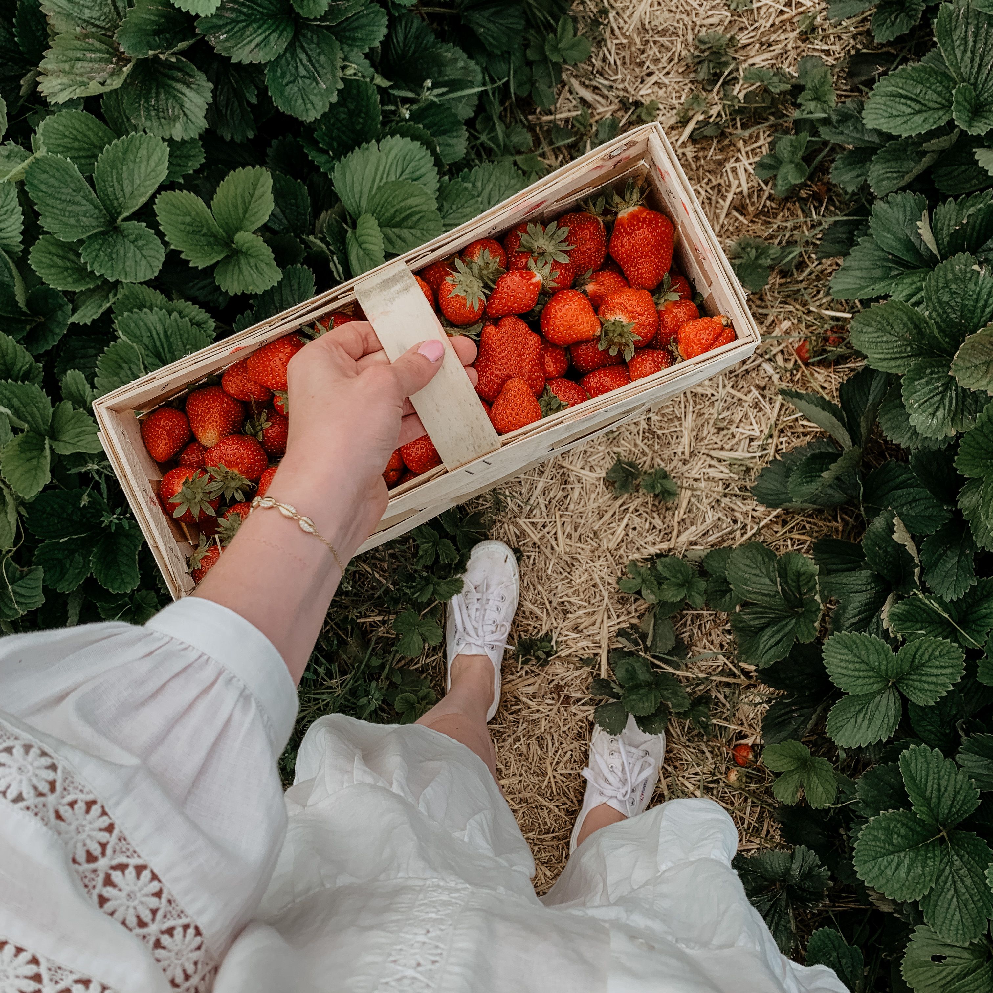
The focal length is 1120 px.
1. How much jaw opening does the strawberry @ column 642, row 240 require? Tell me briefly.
3.8 centimetres, roughly.
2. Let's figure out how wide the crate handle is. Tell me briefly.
Looks like 3.5 centimetres.
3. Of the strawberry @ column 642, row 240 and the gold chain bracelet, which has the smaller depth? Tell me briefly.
I'd say the gold chain bracelet.
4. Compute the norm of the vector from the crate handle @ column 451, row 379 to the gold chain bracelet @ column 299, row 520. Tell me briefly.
Around 14.9 centimetres.
